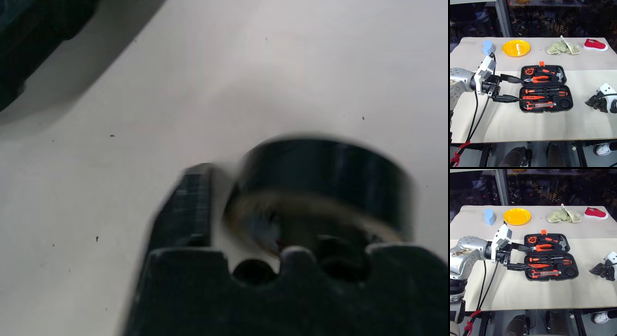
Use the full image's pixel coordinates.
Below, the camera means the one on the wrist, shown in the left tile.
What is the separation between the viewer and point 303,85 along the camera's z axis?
0.105m

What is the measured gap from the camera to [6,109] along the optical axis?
10.2 cm

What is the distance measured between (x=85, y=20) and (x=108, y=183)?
6.2cm

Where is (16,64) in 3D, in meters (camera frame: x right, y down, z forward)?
(-0.066, -0.033, 0.089)

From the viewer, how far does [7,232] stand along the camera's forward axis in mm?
100

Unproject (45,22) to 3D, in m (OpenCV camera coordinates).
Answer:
(-0.057, -0.046, 0.089)

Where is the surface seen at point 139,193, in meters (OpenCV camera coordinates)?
(-0.030, 0.009, 0.100)

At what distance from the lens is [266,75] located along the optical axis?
0.107 metres

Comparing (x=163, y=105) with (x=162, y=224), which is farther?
(x=163, y=105)

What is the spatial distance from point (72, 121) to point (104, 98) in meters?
0.014

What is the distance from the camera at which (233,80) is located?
0.107 metres

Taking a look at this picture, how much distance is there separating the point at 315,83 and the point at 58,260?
111mm

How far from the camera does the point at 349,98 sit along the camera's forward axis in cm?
10.4

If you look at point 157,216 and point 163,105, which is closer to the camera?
point 157,216

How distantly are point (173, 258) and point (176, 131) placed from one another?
0.177ft

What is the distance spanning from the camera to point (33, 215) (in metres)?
0.101

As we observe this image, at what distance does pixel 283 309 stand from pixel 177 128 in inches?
2.77

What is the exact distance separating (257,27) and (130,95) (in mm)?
55

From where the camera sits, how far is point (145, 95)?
0.347 feet

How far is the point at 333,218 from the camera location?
7.4cm
